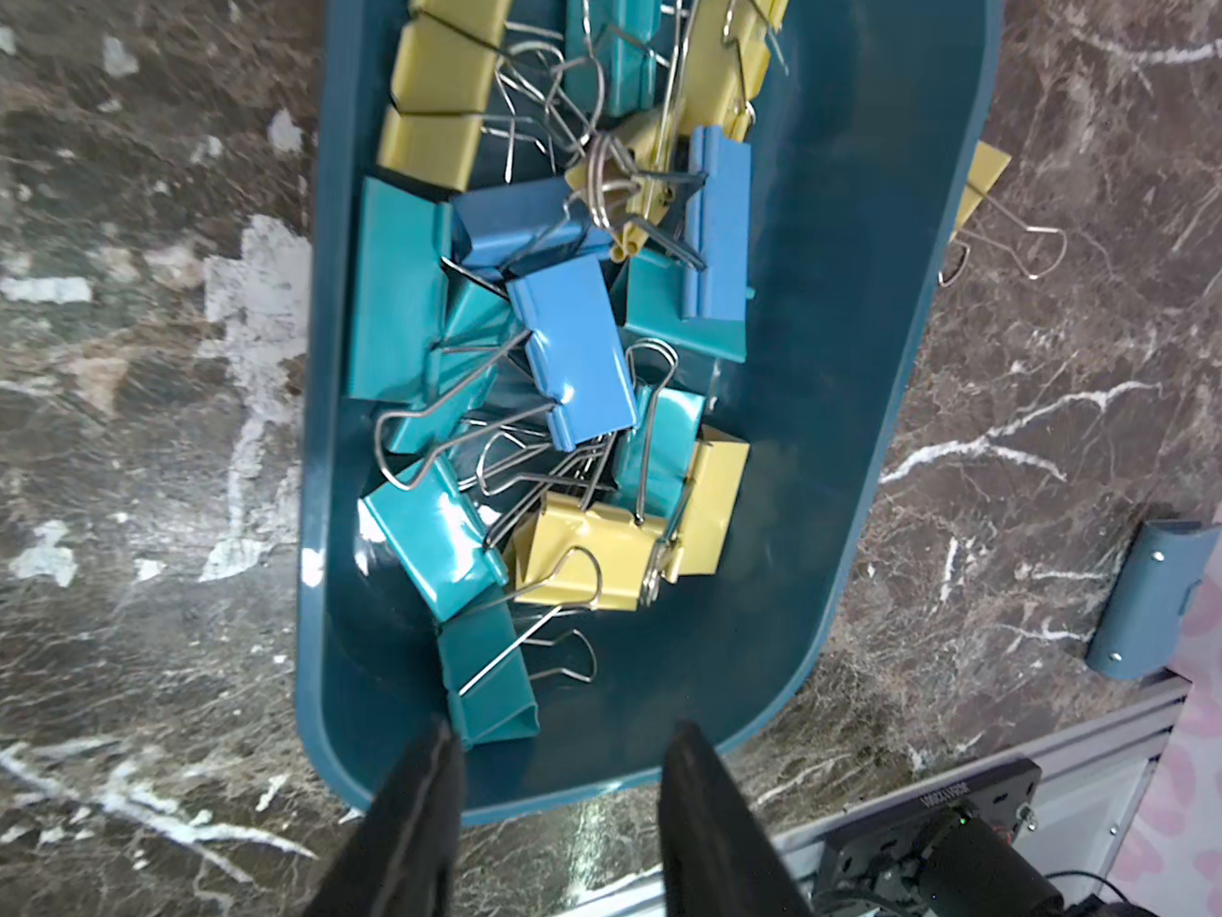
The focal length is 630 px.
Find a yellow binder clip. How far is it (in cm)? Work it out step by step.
Location: (446, 60)
Endpoints: (395, 58), (493, 80)
Size in the image = √((493 - 395)² + (80 - 58)²) = 100 px
Real size ≈ 2.7 cm
Depth = focal length · real size / size in the image = 630 · 2.7 / 100 = 17.0 cm
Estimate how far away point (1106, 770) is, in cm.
52.5
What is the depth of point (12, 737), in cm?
18.3
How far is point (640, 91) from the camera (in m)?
0.185
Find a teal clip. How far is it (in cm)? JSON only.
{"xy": [403, 231], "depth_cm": 16.1}
